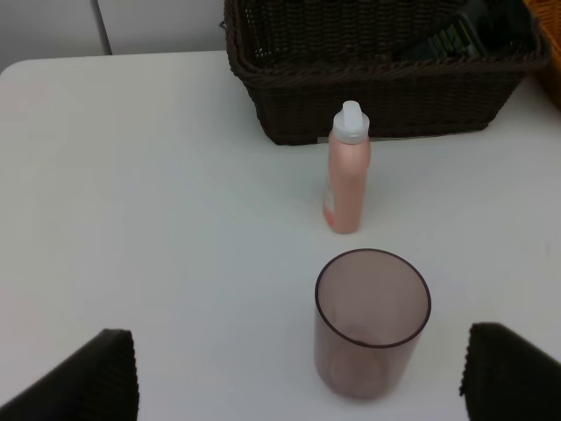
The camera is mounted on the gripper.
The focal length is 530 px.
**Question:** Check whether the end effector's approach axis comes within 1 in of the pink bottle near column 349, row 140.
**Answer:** no

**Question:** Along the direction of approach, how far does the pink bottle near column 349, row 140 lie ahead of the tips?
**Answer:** About 29.4 cm along the axis.

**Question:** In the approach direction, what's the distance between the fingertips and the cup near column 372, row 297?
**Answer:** Roughly 21.5 cm.

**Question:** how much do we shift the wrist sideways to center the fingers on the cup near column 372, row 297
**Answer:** Maybe 5.9 cm right.

